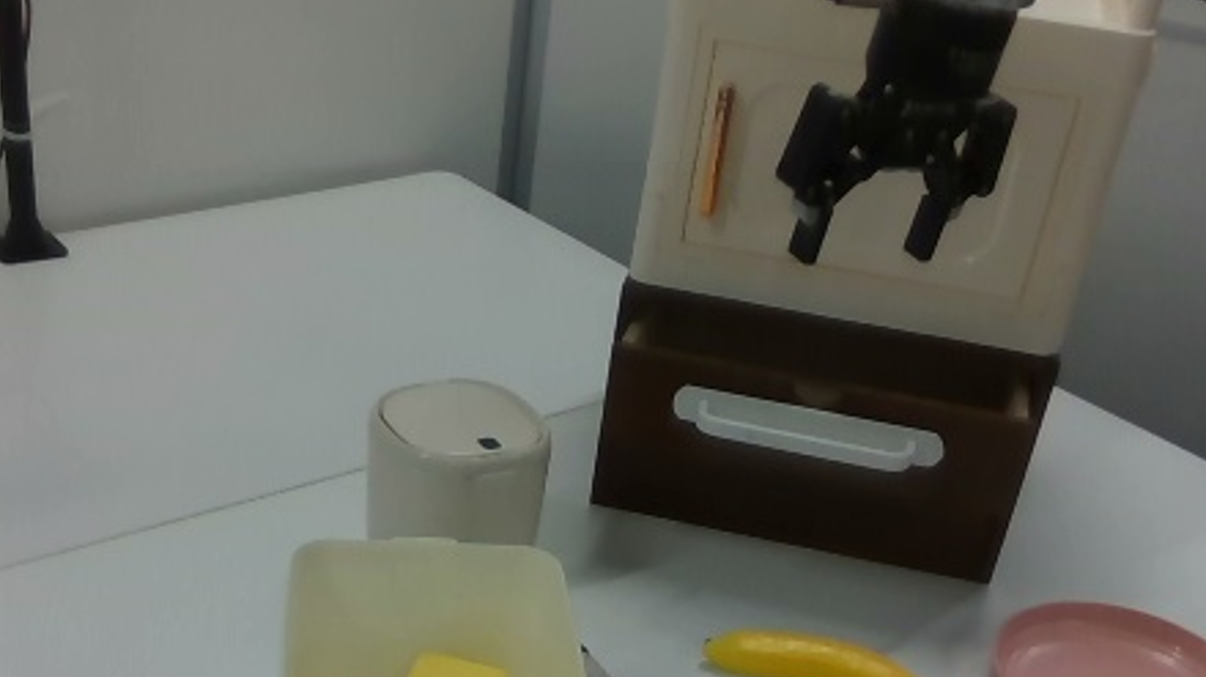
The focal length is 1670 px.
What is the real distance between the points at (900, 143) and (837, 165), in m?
0.040
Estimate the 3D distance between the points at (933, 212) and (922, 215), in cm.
1.0
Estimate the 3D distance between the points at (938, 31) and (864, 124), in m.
0.067
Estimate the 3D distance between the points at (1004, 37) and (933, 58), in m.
0.044
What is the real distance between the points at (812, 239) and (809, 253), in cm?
0.9
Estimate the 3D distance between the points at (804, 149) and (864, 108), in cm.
4.1
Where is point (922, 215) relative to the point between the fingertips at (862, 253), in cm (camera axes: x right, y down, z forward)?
4.0, -2.6, 1.0
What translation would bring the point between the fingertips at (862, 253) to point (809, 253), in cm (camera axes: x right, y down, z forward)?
-3.9, 0.6, -3.1
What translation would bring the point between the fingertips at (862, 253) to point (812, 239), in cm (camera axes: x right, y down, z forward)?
-3.8, -0.2, -3.4
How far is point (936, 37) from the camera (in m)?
0.935
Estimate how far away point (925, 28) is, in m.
0.936
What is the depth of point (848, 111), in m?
0.959
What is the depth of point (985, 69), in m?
0.951
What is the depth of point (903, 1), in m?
0.948
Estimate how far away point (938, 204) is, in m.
1.046
